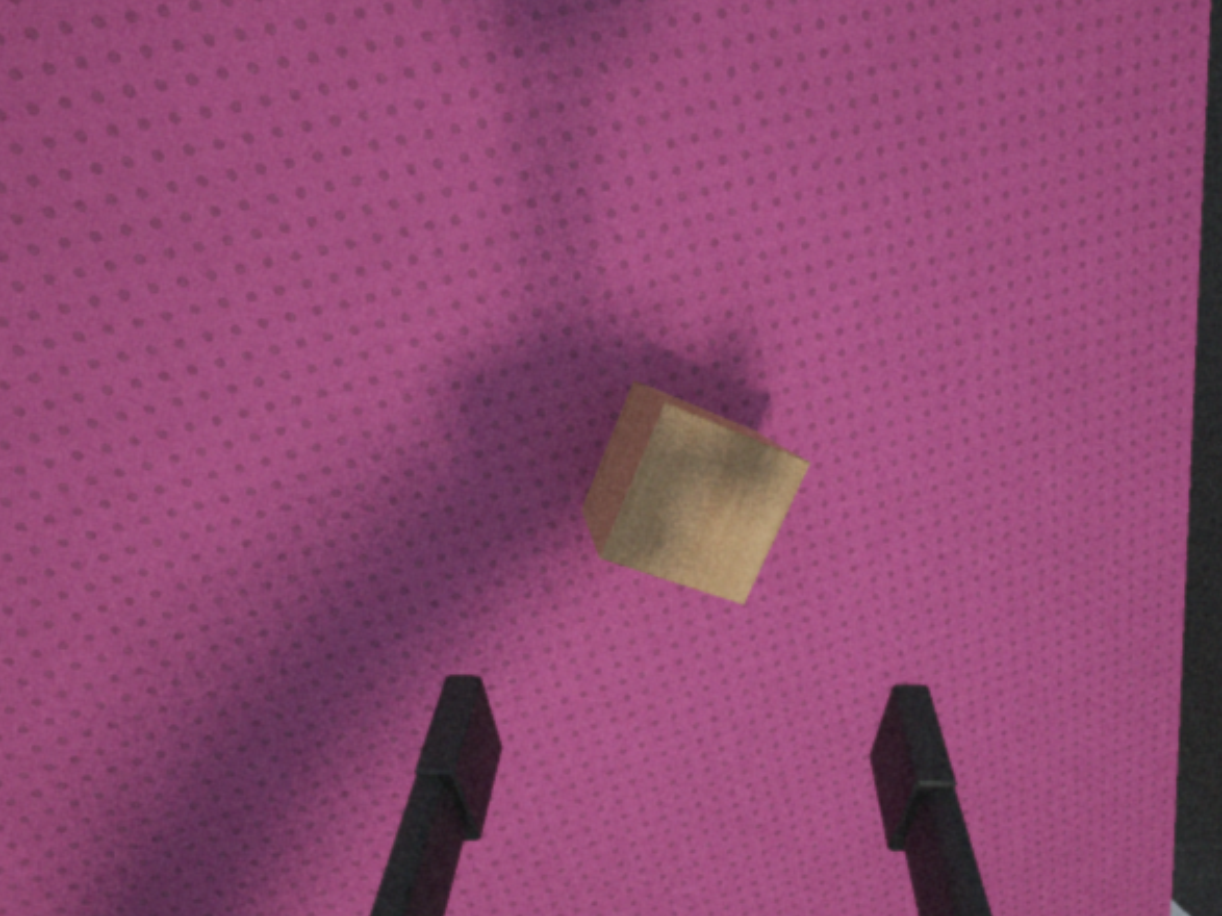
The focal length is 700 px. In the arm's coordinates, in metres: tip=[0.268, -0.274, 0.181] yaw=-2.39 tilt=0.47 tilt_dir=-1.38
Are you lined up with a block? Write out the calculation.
Block: at (690, 494)
Going straight down, the gripper lands at: (583, 481)
Offset right in the image ≈ 0.030 m
Offset up in the image ≈ 0.009 m
Image right, in the arm's axes = (cos(yaw), sin(yaw)) = (cos(-2.39), sin(-2.39)) = (-0.731, -0.683)
Image up, in the arm's axes = (-sin(yaw), cos(yaw)) = (0.683, -0.731)
Move = offset right × image right + offset up × image up = 0.030 × (-0.731, -0.683) + 0.009 × (0.683, -0.731) = (-0.016, -0.027) m
Target = tip + move = (0.268, -0.274) + (-0.016, -0.027) = (0.252, -0.301) m
Length of the move = √((-0.016)² + (-0.027)²) = 0.031 m
Lined up (within 0.02 m)? 0.031 ≥ 0.02, so no
